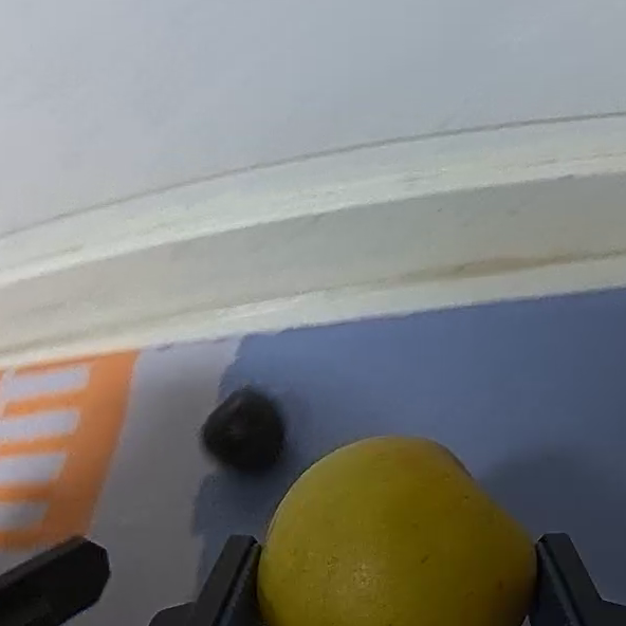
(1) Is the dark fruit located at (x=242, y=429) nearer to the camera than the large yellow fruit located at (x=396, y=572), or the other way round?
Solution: large yellow fruit
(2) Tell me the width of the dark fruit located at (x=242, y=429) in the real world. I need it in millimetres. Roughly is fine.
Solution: 30
